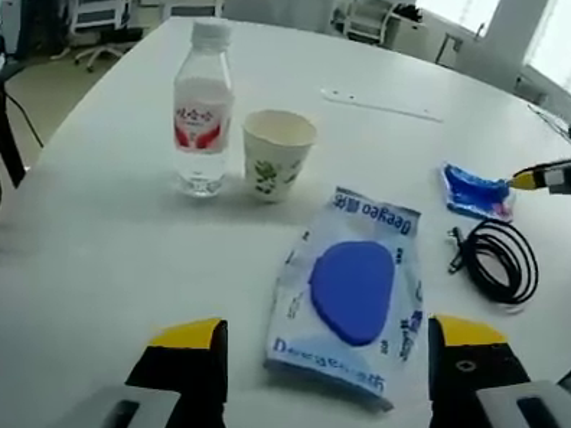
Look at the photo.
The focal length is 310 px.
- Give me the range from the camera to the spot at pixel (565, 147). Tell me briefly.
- The spot at pixel (565, 147) sits about 83.6 centimetres away.
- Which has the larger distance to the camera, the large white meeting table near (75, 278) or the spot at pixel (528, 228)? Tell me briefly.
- That's the spot at pixel (528, 228).
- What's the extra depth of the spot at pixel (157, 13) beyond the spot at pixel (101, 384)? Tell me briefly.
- The gap is 326.0 centimetres.
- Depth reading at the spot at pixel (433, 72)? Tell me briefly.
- Looks like 95.1 centimetres.
